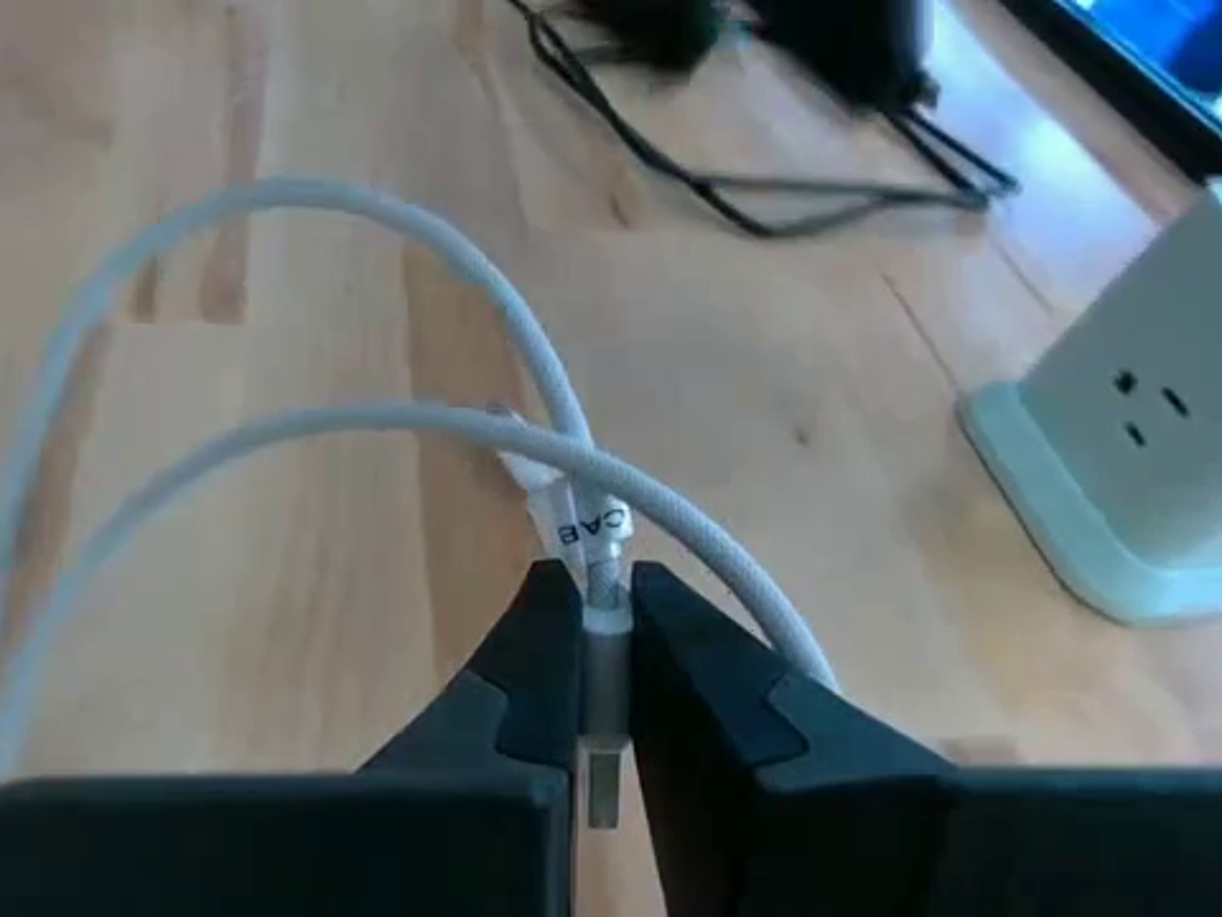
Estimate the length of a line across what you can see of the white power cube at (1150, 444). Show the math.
True span ~ 9.6 cm
Edges: (1150, 248), (1150, 620)
Span in the image = 620 - 248 = 372 px
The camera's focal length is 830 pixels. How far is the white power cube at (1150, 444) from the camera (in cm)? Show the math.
Distance = focal length * true span / span in the image = 830 * 9.6 / 372 = 21.4 cm
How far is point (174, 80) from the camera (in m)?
0.28
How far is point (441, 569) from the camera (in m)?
0.19
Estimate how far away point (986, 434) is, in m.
0.25
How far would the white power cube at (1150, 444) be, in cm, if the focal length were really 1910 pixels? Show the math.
Distance = focal length * true span / span in the image = 1910 * 9.6 / 372 = 49.3 cm
